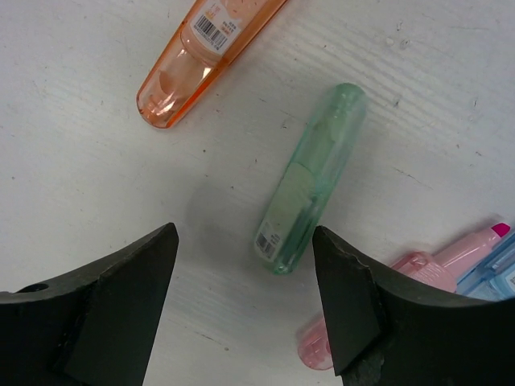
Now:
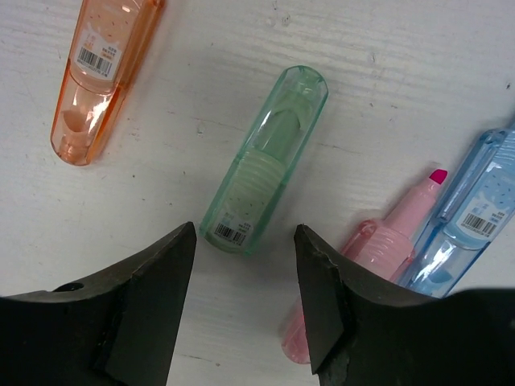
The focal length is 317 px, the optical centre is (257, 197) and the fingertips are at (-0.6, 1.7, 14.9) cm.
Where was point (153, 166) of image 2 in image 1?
[226, 146]
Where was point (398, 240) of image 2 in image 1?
[445, 277]
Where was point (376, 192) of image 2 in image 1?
[432, 228]
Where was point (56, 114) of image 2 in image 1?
[152, 71]
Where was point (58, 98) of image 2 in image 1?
[158, 56]
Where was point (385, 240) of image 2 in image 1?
[431, 275]
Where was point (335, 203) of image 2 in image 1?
[386, 229]
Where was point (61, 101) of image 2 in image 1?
[162, 61]
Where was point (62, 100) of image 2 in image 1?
[163, 59]
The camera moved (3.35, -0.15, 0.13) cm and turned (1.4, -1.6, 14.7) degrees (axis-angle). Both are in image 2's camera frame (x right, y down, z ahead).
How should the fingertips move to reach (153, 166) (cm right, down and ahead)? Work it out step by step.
Same point in image 1: (226, 146)
Lens distortion: small
Corrected for the turn = (226, 146) rotated by (-1.4, 1.6, -14.7) degrees = (224, 162)
Disparity in x = 224 - 153 = 71 px
Pixels from centre = 224 - 257 = -33 px
Depth = (focal length · move right - pixels from centre · move ahead) / disparity = (317 · 3.35 - (-33) · 0.13) / 71 = (1061.95 - (-4.29)) / 71 = 1066.24 / 71 = 15.0 cm
Right of the camera = (x - centre x) · depth / focal length = (153 - 257) · 15.0 / 317 = -4.9 cm
Down from the camera = (y - centre y) · depth / focal length = (166 - 197) · 15.0 / 317 = -1.5 cm
Offset = (right, down, depth) - fingertips = (-4.9, -1.5, 15.0) - (-0.6, 1.7, 14.9) = (-4.3, -3.2, 0.1) cm
Between the fingers? no
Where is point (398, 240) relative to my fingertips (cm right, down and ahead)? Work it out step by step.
Same point in image 1: (445, 277)
Lens distortion: small
Corrected for the turn = (445, 277) rotated by (-1.4, 1.6, -14.7) degrees = (474, 234)
Disparity in x = 474 - 398 = 76 px
Pixels from centre = 474 - 257 = 217 px
Depth = (focal length · move right - pixels from centre · move ahead) / disparity = (317 · 3.35 - 217 · 0.13) / 76 = (1061.95 - 28.21) / 76 = 1033.74 / 76 = 13.6 cm
Right of the camera = (x - centre x) · depth / focal length = (398 - 257) · 13.6 / 317 = 6.0 cm
Down from the camera = (y - centre y) · depth / focal length = (240 - 197) · 13.6 / 317 = 1.8 cm
Offset = (right, down, depth) - fingertips = (6.0, 1.8, 13.6) - (-0.6, 1.7, 14.9) = (6.6, 0.1, -1.3) cm
Between the fingers? no
